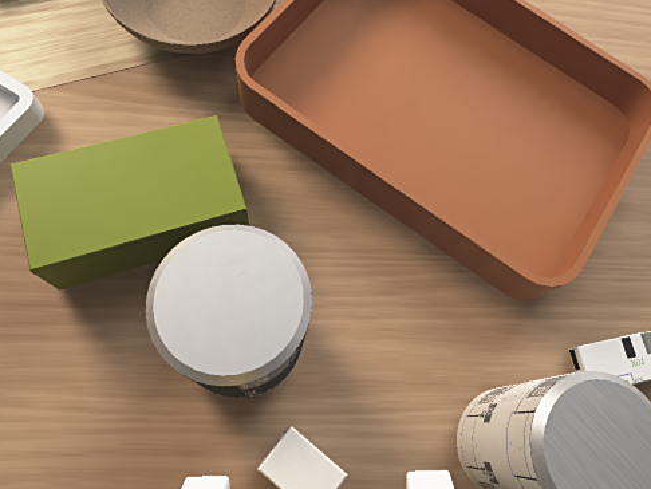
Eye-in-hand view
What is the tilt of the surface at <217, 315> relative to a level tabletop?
About 0°
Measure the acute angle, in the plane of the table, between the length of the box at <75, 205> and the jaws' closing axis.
About 19°
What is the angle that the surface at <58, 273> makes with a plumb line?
About 0°
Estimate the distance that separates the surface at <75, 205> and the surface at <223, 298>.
About 5.1 inches
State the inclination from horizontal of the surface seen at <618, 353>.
About 0°
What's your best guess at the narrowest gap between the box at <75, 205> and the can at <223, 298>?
About 1.0 inches
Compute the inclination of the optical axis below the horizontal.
About 72°
